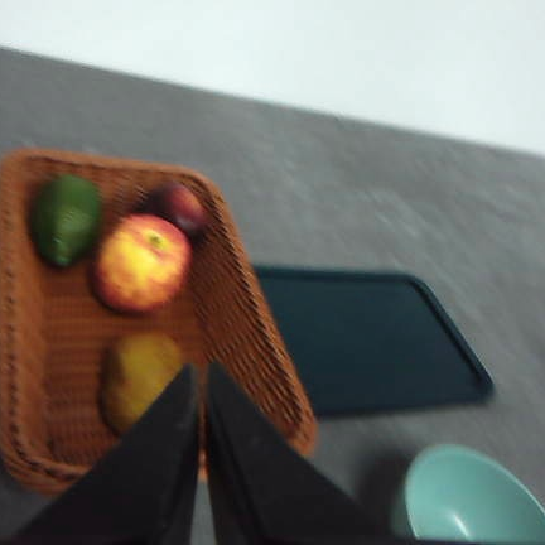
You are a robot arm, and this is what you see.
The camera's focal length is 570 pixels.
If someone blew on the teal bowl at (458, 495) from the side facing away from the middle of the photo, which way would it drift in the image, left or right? left
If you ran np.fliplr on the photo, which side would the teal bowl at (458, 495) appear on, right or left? left
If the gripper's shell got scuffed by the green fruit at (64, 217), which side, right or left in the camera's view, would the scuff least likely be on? right
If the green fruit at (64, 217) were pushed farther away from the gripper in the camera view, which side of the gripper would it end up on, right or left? left
